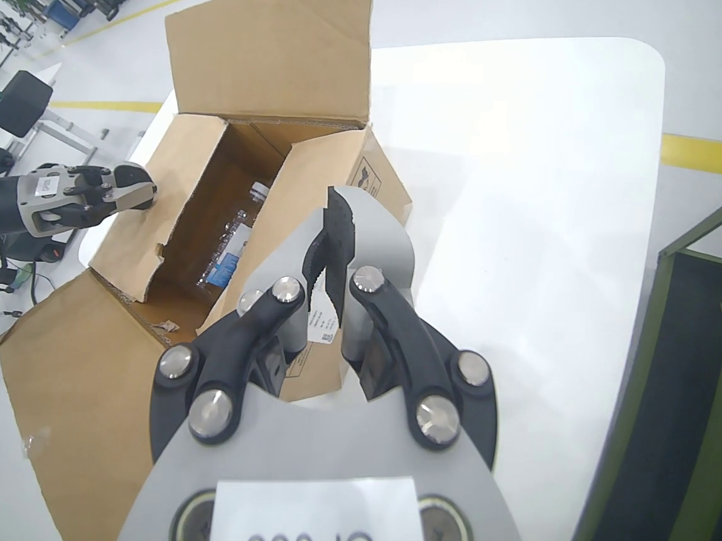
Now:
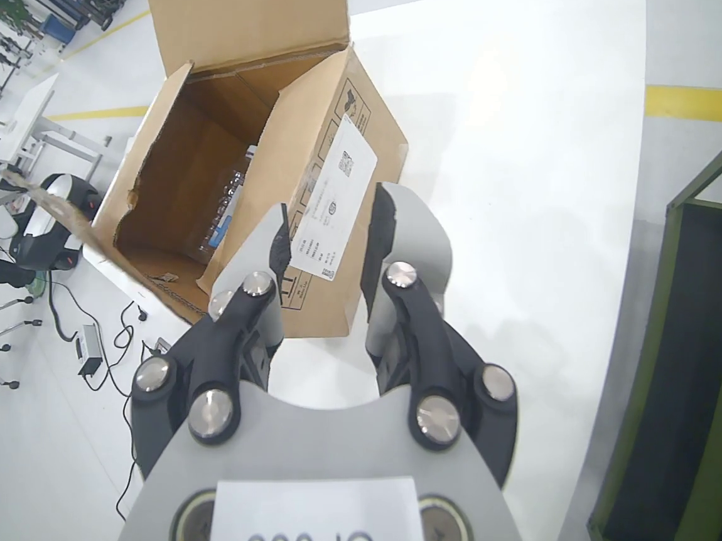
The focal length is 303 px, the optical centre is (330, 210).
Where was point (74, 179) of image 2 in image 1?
[67, 170]
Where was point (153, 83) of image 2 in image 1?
[156, 79]
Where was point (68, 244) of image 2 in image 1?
[56, 237]
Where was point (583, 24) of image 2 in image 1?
[600, 90]
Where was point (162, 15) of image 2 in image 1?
[194, 40]
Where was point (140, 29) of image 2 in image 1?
[145, 23]
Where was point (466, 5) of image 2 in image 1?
[487, 55]
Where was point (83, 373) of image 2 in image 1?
hidden
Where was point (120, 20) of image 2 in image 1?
[126, 12]
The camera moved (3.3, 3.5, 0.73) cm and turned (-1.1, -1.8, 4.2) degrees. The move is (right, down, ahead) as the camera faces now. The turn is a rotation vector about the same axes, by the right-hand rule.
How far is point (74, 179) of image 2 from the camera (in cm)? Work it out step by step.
Match in image 1: (67, 170)
Lens distortion: too large to triangulate
Depth ≈ 198.2 cm
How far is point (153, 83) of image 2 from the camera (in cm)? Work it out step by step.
Match in image 1: (156, 79)
Lens distortion: small
Without the rotation = (156, 79) rotated by (1.1, 1.8, -4.2) degrees = (158, 87)
Shift in x = 158 − 153 = 5 px, too small to triangulate
Depth ≈ 250.7 cm
